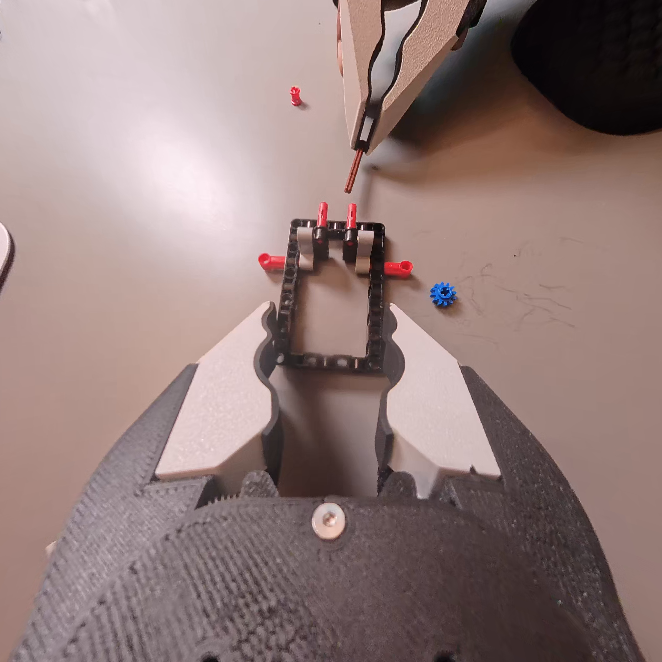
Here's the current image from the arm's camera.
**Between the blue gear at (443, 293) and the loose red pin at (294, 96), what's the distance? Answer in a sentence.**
Measured point to point, the blue gear at (443, 293) and the loose red pin at (294, 96) are 17.2 cm apart.

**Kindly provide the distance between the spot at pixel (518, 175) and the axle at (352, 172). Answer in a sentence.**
The estimated distance from the axle at (352, 172) to the spot at pixel (518, 175) is 10.7 cm.

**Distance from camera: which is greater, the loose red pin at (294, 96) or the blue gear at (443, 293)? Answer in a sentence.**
Of the loose red pin at (294, 96) and the blue gear at (443, 293), the more distant from the viewpoint is the loose red pin.

